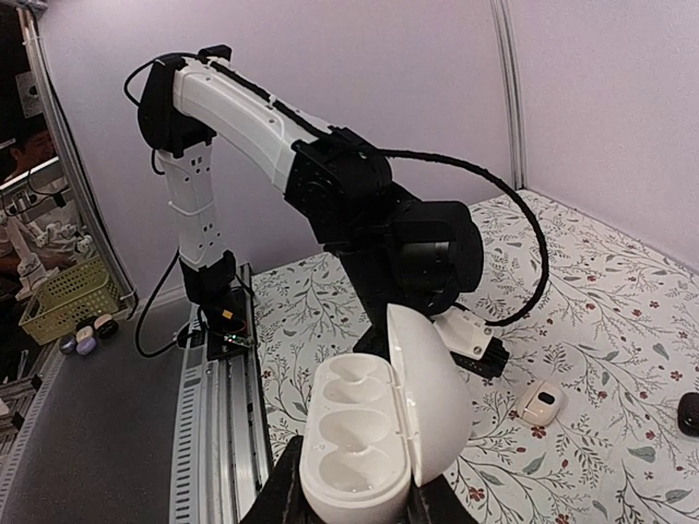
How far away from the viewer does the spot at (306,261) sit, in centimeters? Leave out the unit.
78.6
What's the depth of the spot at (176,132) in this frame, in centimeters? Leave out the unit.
37.8
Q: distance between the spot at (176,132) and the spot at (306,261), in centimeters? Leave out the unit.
44.7
